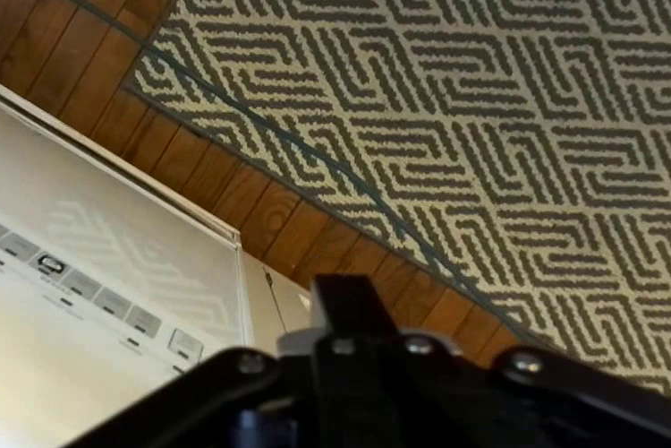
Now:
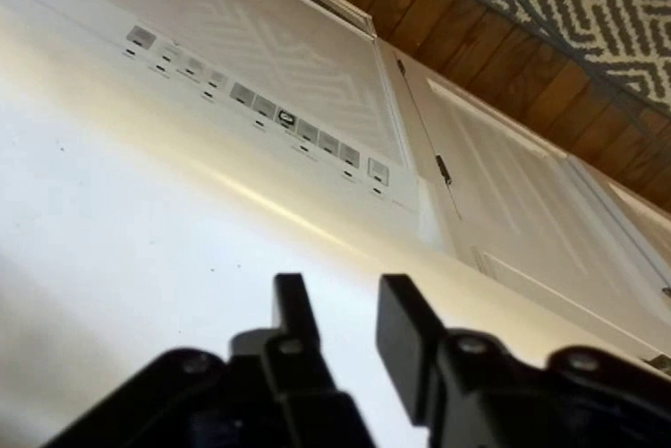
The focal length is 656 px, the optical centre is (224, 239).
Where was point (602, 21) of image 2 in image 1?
[473, 250]
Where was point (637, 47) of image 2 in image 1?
[511, 276]
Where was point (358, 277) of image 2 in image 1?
out of view
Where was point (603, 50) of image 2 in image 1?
[478, 279]
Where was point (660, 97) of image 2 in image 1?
[542, 328]
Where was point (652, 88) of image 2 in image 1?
[533, 319]
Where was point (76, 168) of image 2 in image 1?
out of view
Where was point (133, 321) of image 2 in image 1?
out of view
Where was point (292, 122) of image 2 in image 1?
[61, 272]
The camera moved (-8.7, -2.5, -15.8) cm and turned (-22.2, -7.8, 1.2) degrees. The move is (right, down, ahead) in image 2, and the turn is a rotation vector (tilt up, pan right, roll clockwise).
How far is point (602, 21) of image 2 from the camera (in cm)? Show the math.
Match in image 1: (473, 250)
Lens distortion: small
Corrected for the turn = (473, 250) rotated by (22.2, 7.8, -1.2) degrees = (604, -32)
Parallax in y = -32 − 21 = -53 px
Pixels from centre = -32 − 239 = -271 px
Depth = (focal length × move down − pixels from centre × move ahead) / parallax = (656 × (-2.5) − (-271) × (-15.8)) / (-53) = (-1640 − 4281.8) / (-53) = -5921.8 / (-53) = 111.7 cm
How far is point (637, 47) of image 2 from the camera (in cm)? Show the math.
Match in image 1: (511, 276)
Lens distortion: small
Corrected for the turn = (511, 276) rotated by (22.2, 7.8, -1.2) degrees = (645, -2)
Parallax in y = -2 − 47 = -49 px
Pixels from centre = -2 − 239 = -241 px
Depth = (focal length × move down − pixels from centre × move ahead) / parallax = (656 × (-2.5) − (-241) × (-15.8)) / (-49) = (-1640 − 3807.8) / (-49) = -5447.8 / (-49) = 111.2 cm
